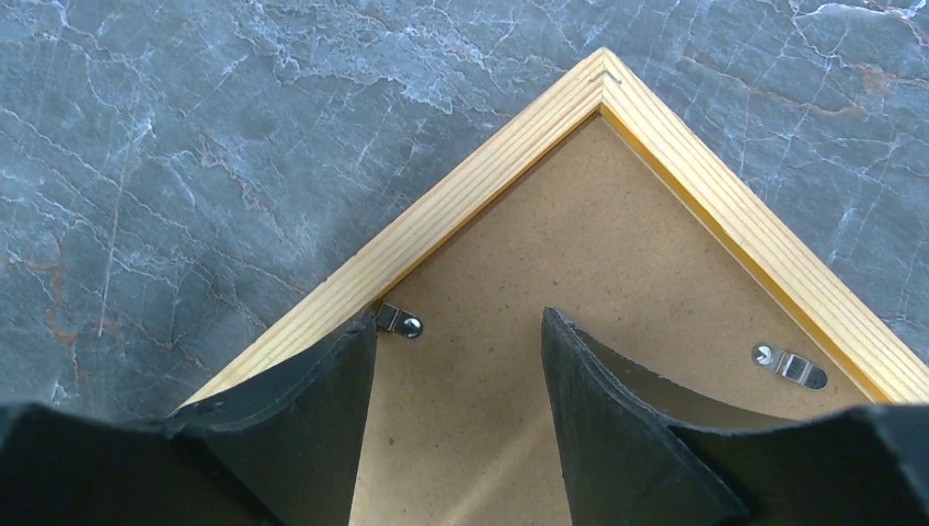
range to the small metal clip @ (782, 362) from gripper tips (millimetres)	107
